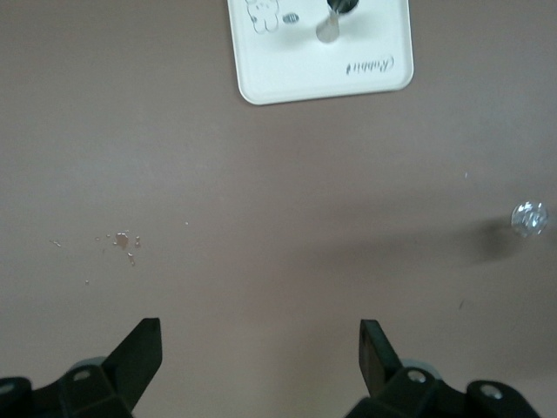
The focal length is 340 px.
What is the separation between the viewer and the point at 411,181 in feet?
2.02

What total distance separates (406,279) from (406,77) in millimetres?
368

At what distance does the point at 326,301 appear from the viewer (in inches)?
24.89

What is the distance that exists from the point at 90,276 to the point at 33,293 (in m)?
0.11

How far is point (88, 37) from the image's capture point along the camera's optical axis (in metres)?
0.56

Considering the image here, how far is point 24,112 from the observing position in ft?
1.88

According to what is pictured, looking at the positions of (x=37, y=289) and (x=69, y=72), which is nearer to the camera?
(x=69, y=72)

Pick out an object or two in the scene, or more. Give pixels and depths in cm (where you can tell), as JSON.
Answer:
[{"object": "tiny glass", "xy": [335, 17]}, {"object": "tray", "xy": [287, 70], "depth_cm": 58.4}, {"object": "goblet", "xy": [529, 218], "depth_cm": 63.0}]

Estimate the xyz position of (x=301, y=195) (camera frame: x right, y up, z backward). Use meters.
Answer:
(0.037, 0.031, -0.610)

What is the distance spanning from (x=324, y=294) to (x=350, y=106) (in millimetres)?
346

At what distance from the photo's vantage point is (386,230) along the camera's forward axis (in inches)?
24.57

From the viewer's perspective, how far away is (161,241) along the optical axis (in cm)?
60.7

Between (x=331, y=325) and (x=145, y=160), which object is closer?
(x=145, y=160)

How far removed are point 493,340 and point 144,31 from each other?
0.86 metres

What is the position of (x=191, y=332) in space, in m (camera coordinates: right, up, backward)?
(-0.168, -0.223, -0.627)

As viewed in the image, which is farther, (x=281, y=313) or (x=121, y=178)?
(x=281, y=313)

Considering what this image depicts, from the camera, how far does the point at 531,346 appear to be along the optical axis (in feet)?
2.17

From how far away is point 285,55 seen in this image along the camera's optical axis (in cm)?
58.1
